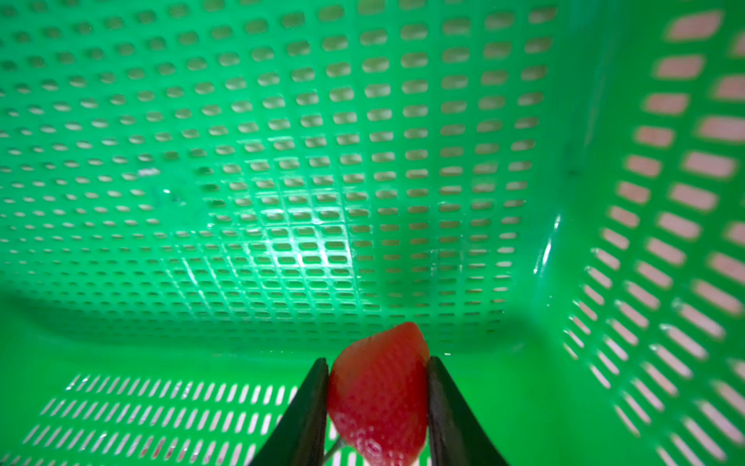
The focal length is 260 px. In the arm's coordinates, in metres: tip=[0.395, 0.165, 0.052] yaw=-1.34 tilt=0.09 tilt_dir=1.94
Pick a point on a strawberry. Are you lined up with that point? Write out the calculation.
Strawberry: at (378, 403)
Spot straight below the gripper: (374, 376)
Gap right in the image ≈ 0.002 m
Gap up in the image ≈ 0.005 m, after correcting for the viewing angle (in raw pixels, the point is below the landing spot)
Image right, in the arm's axes = (cos(yaw), sin(yaw)) = (cos(-1.34), sin(-1.34)) = (0.229, -0.973)
Image up, in the arm's axes = (-sin(yaw), cos(yaw)) = (0.973, 0.229)
Move = gap right · image right + gap up · image up = 0.002 · (0.229, -0.973) + 0.005 · (0.973, 0.229) = (0.005, -0.001) m
Goal = tip + move = (0.395, 0.165) + (0.005, -0.001) = (0.400, 0.164) m
Length of the move = √(0.005² + (-0.001)²) = 0.005 m
Lined up (within 0.02 m)? 0.005 < 0.02, so yes
